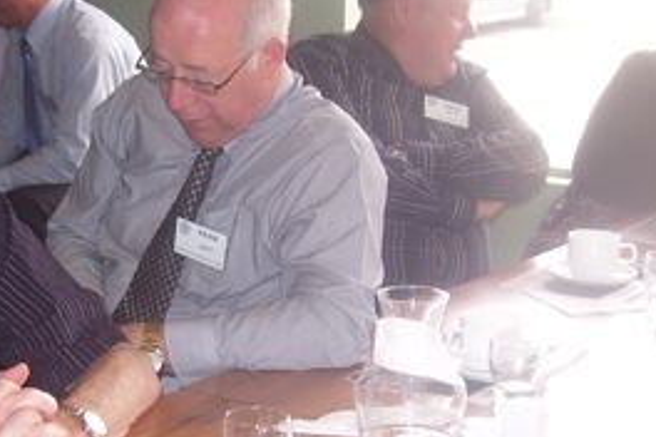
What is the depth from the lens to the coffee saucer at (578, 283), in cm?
277.8
